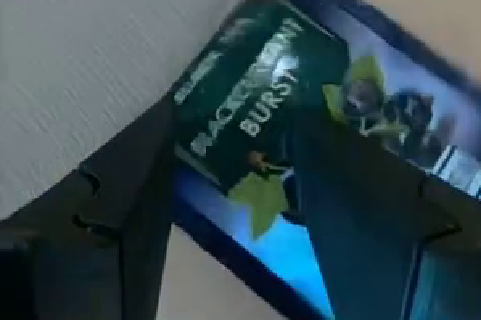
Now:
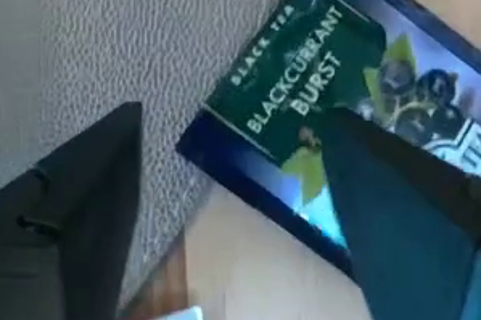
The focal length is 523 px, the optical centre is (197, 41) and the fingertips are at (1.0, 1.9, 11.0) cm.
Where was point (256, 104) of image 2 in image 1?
[201, 123]
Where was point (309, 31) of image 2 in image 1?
[262, 44]
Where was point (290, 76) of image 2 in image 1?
[239, 93]
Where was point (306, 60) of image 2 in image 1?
[258, 76]
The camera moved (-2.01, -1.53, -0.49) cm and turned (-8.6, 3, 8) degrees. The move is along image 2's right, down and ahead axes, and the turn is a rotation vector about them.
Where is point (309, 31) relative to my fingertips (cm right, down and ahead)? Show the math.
In image 1: (262, 44)
Lens distortion: small
Corrected for the turn = (262, 44) rotated by (8.6, -3, -8) degrees = (229, -42)
Parallax in x = 229 - 309 = -80 px
Pixels from centre = 229 - 197 = 32 px
Depth = (focal length × move right - pixels from centre × move ahead) / parallax = (523 × (-2.01) - 32 × (-0.49)) / (-80) = (-1051.23 - (-15.68)) / (-80) = -1035.55 / (-80) = 12.9 cm
Right of the camera = (x - centre x) × depth / focal length = (309 - 197) × 12.9 / 523 = 2.8 cm
Down from the camera = (y - centre y) × depth / focal length = (31 - 41) × 12.9 / 523 = -0.2 cm
From the fingertips = (right, down, depth) - fingertips = (2.8, -0.2, 12.9) - (1.0, 1.9, 11.0) = (1.8, -2.1, 1.9) cm
Is that point where the fingertips would close? no
